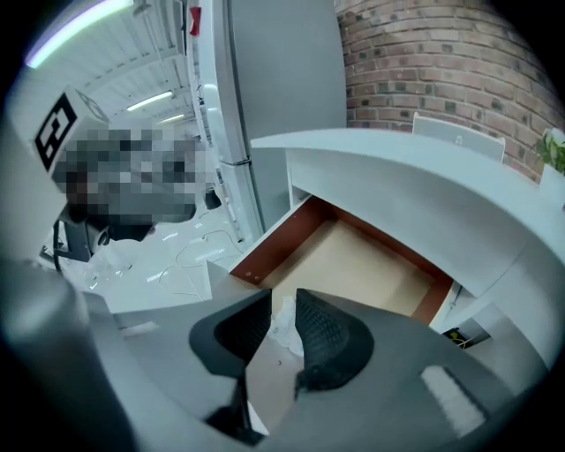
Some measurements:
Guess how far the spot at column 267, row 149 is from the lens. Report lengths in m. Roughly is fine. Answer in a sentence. Along the camera's viewing axis, the spot at column 267, row 149 is 0.39 m out.
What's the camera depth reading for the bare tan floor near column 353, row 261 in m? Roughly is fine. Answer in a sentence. The distance from the camera to the bare tan floor near column 353, row 261 comes out to 0.25 m.
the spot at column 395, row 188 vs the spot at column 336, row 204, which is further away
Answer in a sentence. Between the spot at column 395, row 188 and the spot at column 336, row 204, the more distant from the lens is the spot at column 336, row 204.
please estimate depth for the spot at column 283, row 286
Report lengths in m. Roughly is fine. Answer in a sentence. The depth of the spot at column 283, row 286 is 0.29 m.
